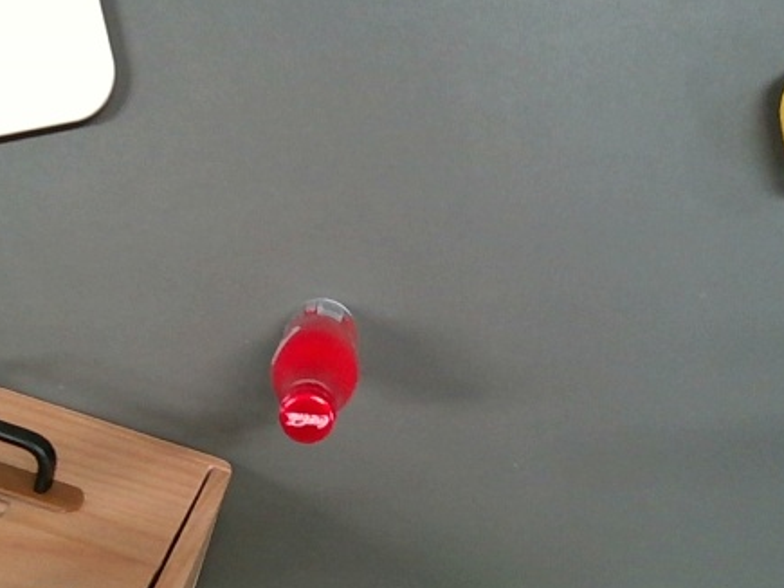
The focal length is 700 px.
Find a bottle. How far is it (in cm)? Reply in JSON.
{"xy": [316, 370], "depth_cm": 37.8}
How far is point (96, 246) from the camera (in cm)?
50.3
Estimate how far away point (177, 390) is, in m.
0.534
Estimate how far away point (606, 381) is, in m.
0.524
